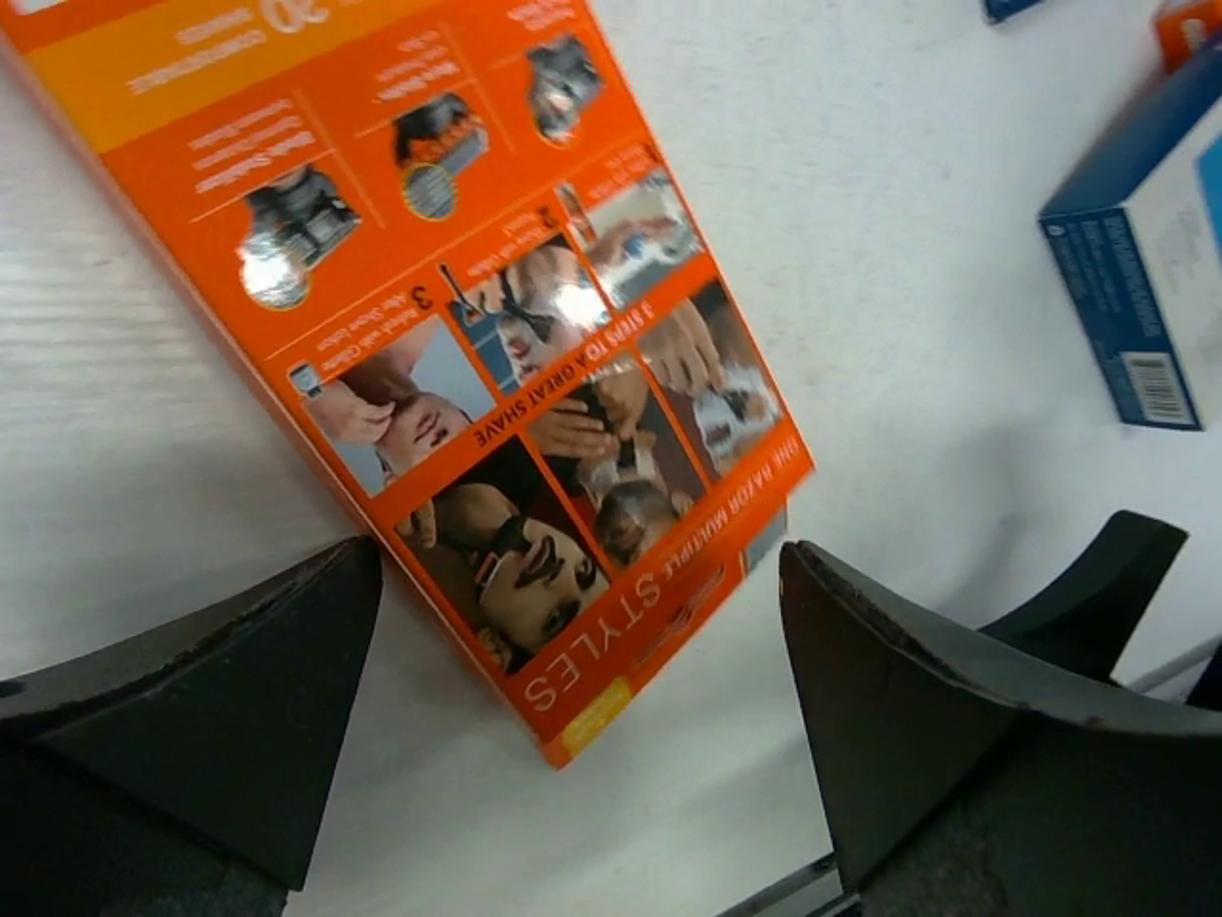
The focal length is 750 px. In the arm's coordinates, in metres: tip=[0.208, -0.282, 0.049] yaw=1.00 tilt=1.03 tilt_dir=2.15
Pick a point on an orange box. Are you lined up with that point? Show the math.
Orange box: at (1180, 39)
Where the gripper would land if lowered straight down: (564, 550)
Offset right in the image ≈ 0.317 m
Offset up in the image ≈ 0.215 m
Image right, in the arm's axes = (cos(yaw), sin(yaw)) = (cos(1.00), sin(1.00)) = (0.540, 0.841)
Image up, in the arm's axes = (-sin(yaw), cos(yaw)) = (-0.841, 0.540)
Move = offset right × image right + offset up × image up = 0.317 × (0.540, 0.841) + 0.215 × (-0.841, 0.540) = (-0.010, 0.383) m
Target = tip + move = (0.208, -0.282) + (-0.010, 0.383) = (0.198, 0.101) m
Length of the move = √((-0.010)² + 0.383²) = 0.383 m
Lined up (within 0.02 m)? 0.383 ≥ 0.02, so no
